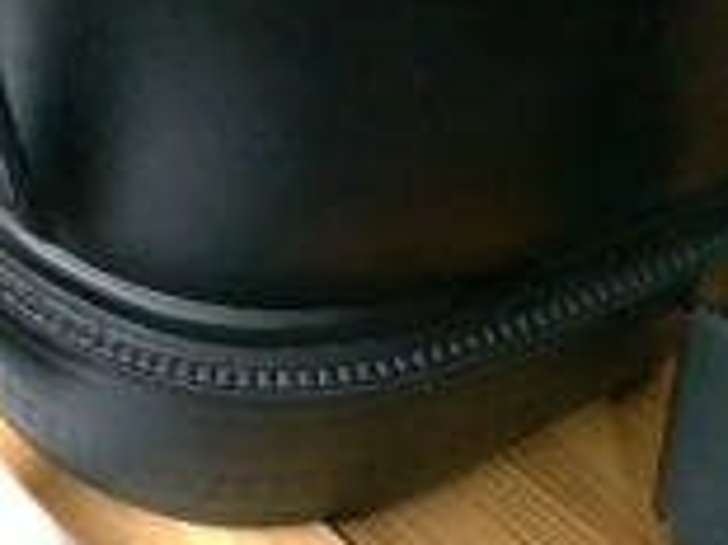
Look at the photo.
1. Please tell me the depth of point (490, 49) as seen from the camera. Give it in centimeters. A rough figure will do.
roughly 7 centimeters
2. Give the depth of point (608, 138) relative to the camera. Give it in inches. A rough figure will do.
roughly 3 inches
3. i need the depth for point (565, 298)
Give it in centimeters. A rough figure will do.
roughly 8 centimeters
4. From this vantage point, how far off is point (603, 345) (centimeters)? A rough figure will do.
roughly 9 centimeters
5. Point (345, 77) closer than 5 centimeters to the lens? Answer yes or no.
no
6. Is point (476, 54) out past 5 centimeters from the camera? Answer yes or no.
yes
